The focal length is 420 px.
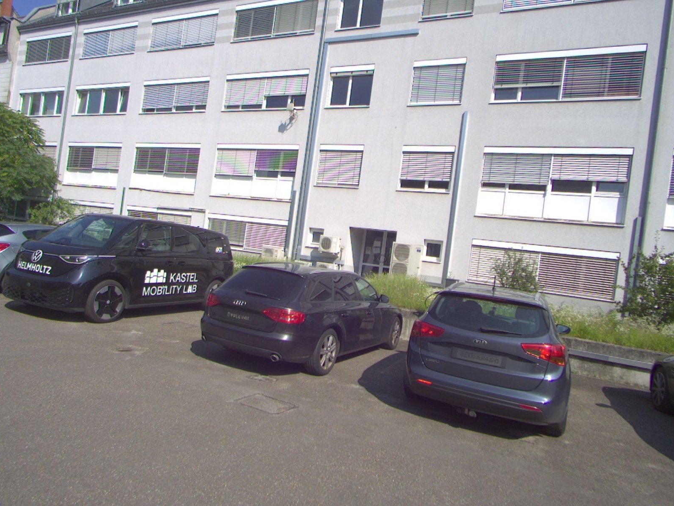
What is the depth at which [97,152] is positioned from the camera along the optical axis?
22296 millimetres

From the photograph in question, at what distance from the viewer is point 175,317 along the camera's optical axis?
850cm

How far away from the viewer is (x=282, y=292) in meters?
5.38

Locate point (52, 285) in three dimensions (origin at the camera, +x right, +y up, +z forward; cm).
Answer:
(-452, -50, 654)

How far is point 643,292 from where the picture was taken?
1063cm

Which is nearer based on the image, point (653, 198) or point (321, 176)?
point (653, 198)

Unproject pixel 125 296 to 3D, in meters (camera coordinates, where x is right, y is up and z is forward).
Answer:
(-3.81, -0.76, 7.42)

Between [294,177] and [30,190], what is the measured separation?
51.9 feet

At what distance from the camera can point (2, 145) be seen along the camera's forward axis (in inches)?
761

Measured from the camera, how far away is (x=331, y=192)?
16530 mm

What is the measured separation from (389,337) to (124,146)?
1920 cm

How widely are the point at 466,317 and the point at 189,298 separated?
21.5ft

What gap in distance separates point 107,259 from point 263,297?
3.45 meters

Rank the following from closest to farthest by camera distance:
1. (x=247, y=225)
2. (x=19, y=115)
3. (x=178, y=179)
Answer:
1. (x=247, y=225)
2. (x=178, y=179)
3. (x=19, y=115)

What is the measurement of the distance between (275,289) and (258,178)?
13449mm

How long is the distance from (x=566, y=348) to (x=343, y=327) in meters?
2.95

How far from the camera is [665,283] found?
10381mm

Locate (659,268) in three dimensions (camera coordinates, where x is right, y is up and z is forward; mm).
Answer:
(8062, -388, 10471)

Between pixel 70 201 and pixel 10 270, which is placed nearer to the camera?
pixel 10 270

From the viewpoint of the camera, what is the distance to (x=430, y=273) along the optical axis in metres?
14.7

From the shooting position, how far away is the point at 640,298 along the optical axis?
40.2ft

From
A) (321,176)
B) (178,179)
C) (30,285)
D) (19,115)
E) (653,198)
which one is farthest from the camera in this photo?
(19,115)

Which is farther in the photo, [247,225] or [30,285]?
[247,225]
